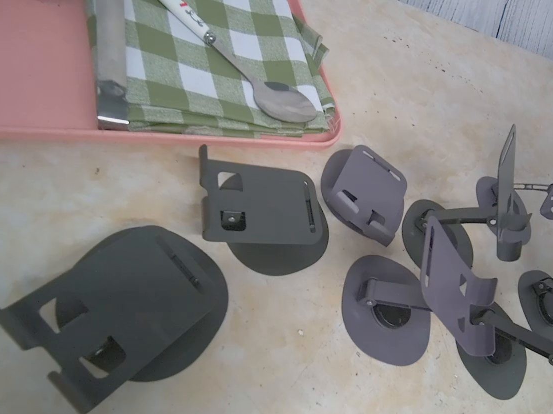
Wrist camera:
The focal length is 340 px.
Say the depth of the spoon seen at (281, 99). Approximately 290 mm.
Distance from camera: which is greater, the folded black stand seen at (125, 303) or point (380, 229)? Point (380, 229) is farther.
Where along the depth axis is point (109, 274), counting from the camera? About 187 mm.
Which is at less depth: point (520, 116) or point (525, 386)? Point (525, 386), I think.
point (76, 299) vs point (456, 72), which is further away Point (456, 72) is more distant.
please estimate depth for point (110, 365) Looks like 172 mm.
Give the 3D distance separating the spoon seen at (281, 99) and the folded black stand seen at (125, 303). It's about 186 mm.
